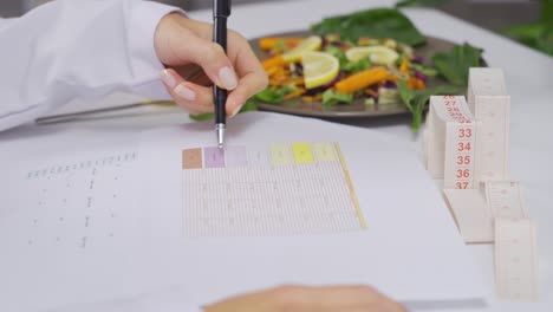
(1) How far are the white paper sheet located at (369, 255) and the dark ceramic plate located at (356, 104) from each other?
Solution: The distance separating the white paper sheet located at (369, 255) and the dark ceramic plate located at (356, 104) is roughly 11.3 in.
(2) How far are the surface at (157, 45) and the surface at (518, 148) from each other?
Solution: The distance separating the surface at (157, 45) and the surface at (518, 148) is roughly 12.9 in.
(3) How far are the lemon slice located at (372, 54) and the surface at (293, 235) from each other?
Solution: The distance separating the lemon slice located at (372, 54) and the surface at (293, 235) is roughly 14.5 in.
(4) How far are the surface at (262, 12) and the green leafy greens located at (372, 26) from each other?
Solution: The distance separating the surface at (262, 12) and the green leafy greens located at (372, 26) is roughly 7.3 in.
